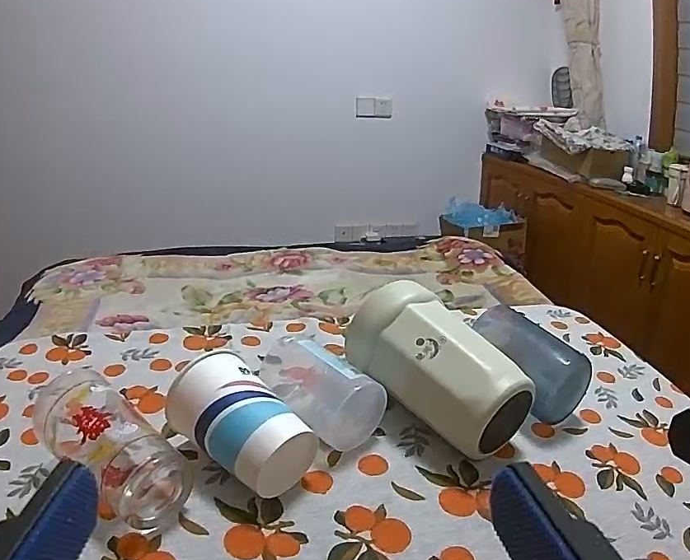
Which one is more in the foreground, the spot at pixel 513,277 or the spot at pixel 279,32?
Answer:
The spot at pixel 513,277
Which one is more in the foreground, the spot at pixel 126,259 or the spot at pixel 435,151?
Answer:
The spot at pixel 126,259
Which one is more in the foreground, the spot at pixel 593,431 or the spot at pixel 64,293?
Answer:
The spot at pixel 593,431
Could you estimate how far the spot at pixel 340,398 is from the camera?
Answer:
Approximately 0.33 m
Distance of the spot at pixel 513,277 relative to the spot at pixel 593,431?
Answer:
Approximately 1.05 m
how far is it the spot at pixel 126,259 to the spot at pixel 435,151
Answer:
Approximately 1.61 m
